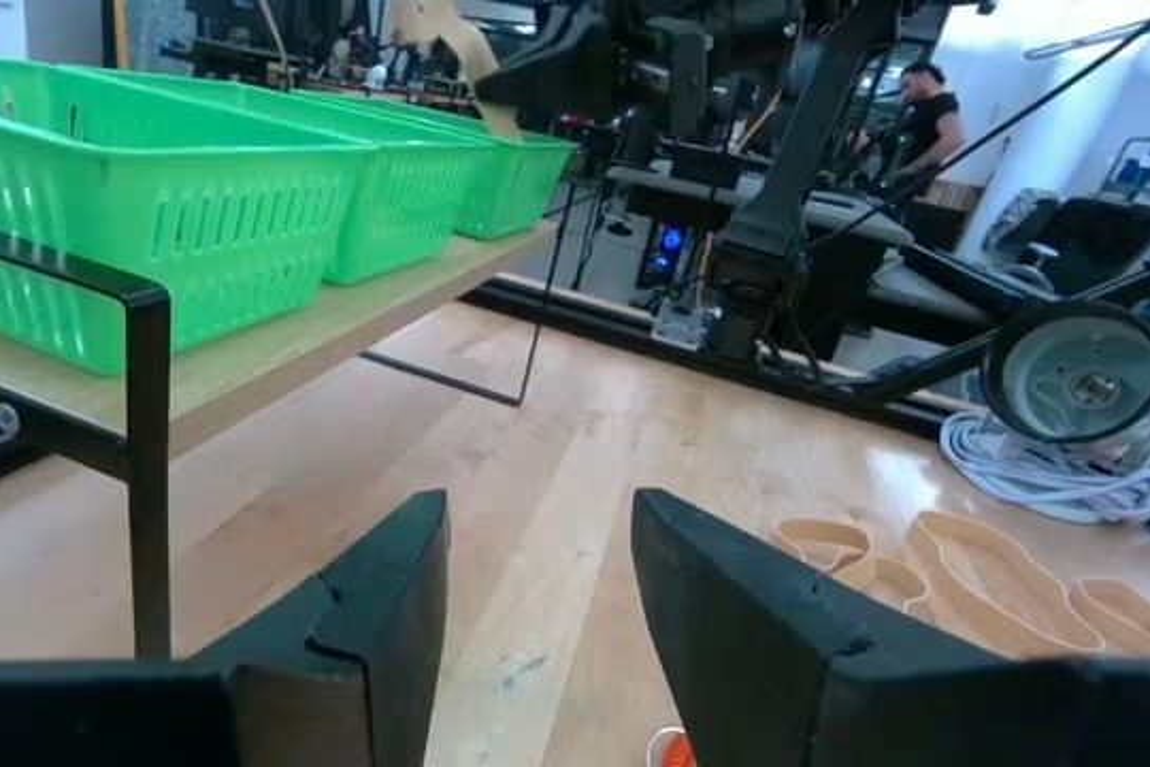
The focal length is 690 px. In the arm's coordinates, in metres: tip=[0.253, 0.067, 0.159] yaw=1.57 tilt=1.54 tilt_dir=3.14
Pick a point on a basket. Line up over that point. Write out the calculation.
Basket: pixel (99, 167)
Where the gripper would land: below the image
Error right in the image ≈ -0.093 m
Error up in the image ≈ 0.046 m
Image right, in the arm's axes = (cos(yaw), sin(yaw)) = (cos(1.57), sin(1.57)) = (0.001, 1.000)
Image up, in the arm's axes = (-sin(yaw), cos(yaw)) = (-1.000, 0.001)
Move = error right × image right + error up × image up = -0.093 × (0.001, 1.000) + 0.046 × (-1.000, 0.001) = (-0.046, -0.093) m
Target = tip + move = (0.253, 0.067) + (-0.046, -0.093) = (0.207, -0.026) m
Length of the move = √((-0.046)² + (-0.093)²) = 0.104 m
Already lined up (within 0.02 m)? 0.104 ≥ 0.02, so no
